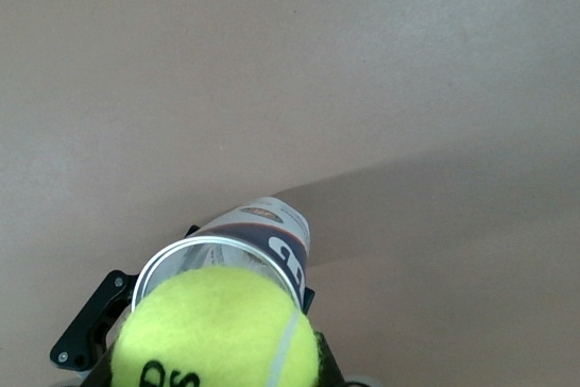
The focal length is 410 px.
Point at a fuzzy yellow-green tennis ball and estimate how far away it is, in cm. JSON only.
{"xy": [216, 359], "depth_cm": 10.7}
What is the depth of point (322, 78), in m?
0.343
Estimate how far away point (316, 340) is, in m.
0.141
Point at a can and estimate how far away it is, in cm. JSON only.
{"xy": [260, 237], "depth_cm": 19.2}
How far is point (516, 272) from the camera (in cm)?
34.6
